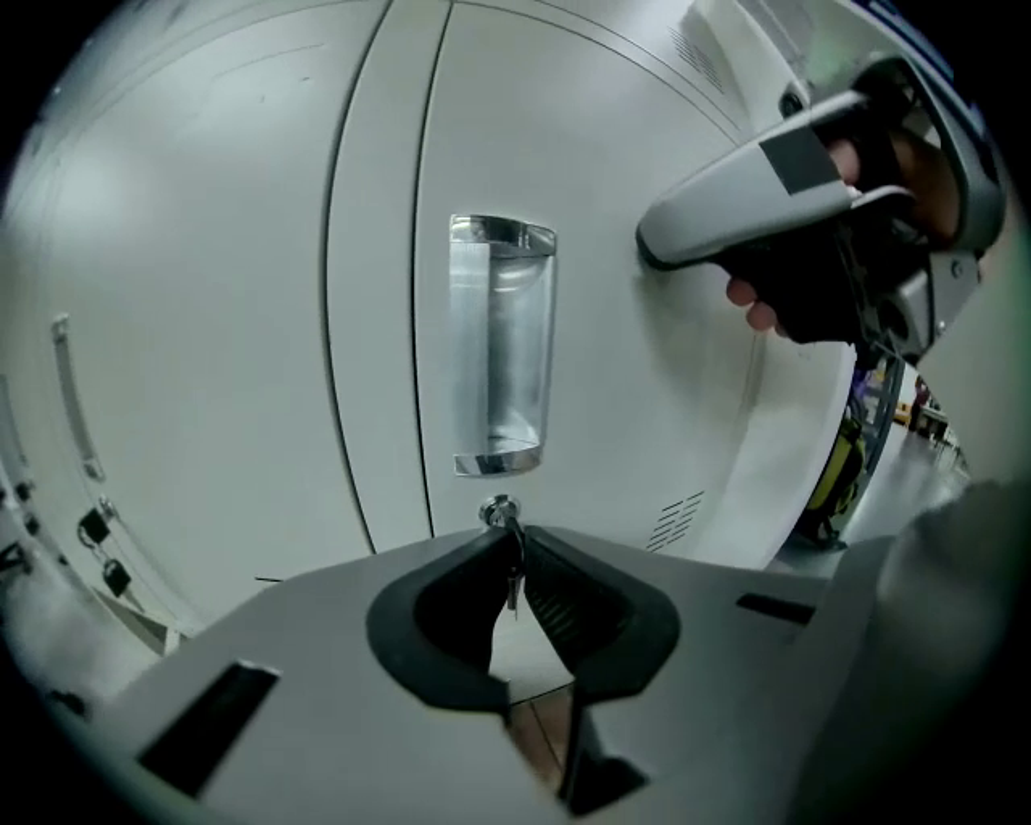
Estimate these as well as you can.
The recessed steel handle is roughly 0.044 metres across.
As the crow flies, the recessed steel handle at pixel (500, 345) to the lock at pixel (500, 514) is 0.094 metres.
